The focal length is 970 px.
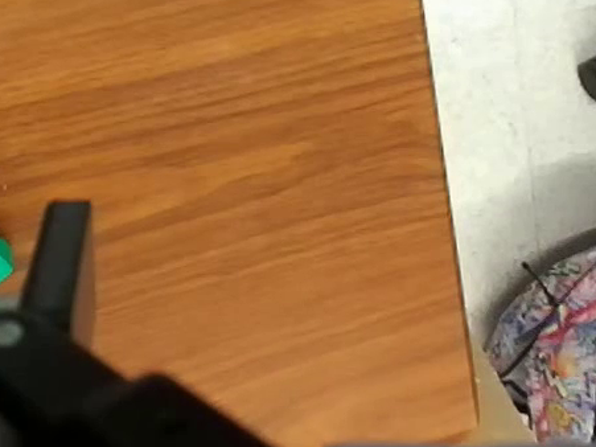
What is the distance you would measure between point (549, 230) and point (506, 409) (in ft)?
2.781

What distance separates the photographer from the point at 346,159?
1.773ft

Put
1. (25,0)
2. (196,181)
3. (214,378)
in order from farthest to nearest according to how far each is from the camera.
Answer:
1. (214,378)
2. (196,181)
3. (25,0)

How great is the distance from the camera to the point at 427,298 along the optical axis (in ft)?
1.917

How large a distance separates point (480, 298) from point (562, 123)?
28.0 cm

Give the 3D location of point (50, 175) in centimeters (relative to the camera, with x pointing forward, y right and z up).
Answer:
(49.8, -13.0, 2.5)

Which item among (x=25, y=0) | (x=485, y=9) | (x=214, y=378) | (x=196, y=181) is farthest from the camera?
(x=485, y=9)

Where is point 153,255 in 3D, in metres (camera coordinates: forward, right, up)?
(0.528, -0.079, -0.018)

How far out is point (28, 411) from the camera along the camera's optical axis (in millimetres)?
100

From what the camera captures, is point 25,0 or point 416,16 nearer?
point 25,0

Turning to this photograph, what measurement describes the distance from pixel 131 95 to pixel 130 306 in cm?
11.9

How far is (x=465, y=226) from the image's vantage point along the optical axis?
1.429 meters

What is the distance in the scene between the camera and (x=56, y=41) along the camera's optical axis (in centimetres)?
47.5

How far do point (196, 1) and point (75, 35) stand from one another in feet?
0.210

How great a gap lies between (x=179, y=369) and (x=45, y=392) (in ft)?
1.511

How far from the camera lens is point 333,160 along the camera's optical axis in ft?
1.765

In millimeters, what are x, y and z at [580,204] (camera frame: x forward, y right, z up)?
(1464, 407, 31)

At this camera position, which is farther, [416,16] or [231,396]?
[231,396]

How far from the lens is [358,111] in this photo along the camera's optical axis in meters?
0.532

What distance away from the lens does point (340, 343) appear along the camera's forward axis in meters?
0.579

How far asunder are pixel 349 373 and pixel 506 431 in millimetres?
122

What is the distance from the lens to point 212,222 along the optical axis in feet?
1.743

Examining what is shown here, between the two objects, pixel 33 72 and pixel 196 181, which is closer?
pixel 33 72
